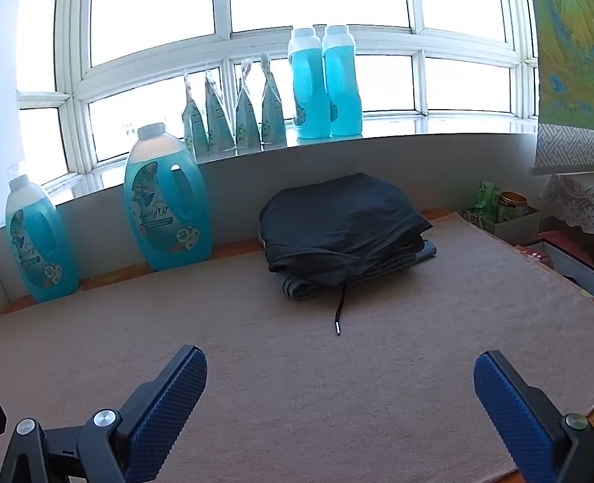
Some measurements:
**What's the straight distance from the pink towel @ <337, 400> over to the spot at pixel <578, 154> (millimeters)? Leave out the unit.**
1060

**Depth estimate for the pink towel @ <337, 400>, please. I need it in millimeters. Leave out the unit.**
283

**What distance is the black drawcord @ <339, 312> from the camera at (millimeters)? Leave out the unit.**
408

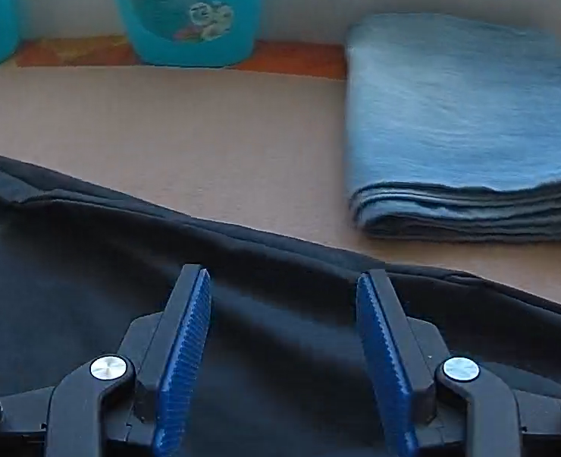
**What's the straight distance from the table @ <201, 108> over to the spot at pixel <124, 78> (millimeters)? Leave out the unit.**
109

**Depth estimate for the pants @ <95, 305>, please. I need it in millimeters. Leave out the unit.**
273

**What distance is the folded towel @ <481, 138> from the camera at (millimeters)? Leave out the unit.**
335

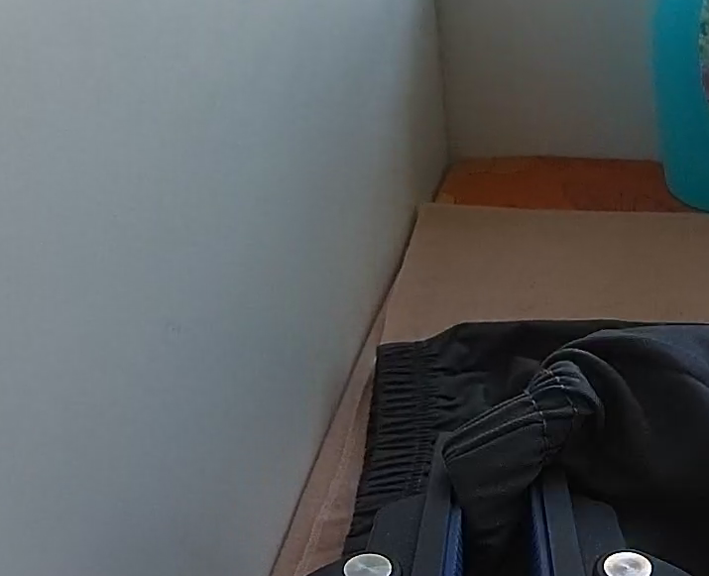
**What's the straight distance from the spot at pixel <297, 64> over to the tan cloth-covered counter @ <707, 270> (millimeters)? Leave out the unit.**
243

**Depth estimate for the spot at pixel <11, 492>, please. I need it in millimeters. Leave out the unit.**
108

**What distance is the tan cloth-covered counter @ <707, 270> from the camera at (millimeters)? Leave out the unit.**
298

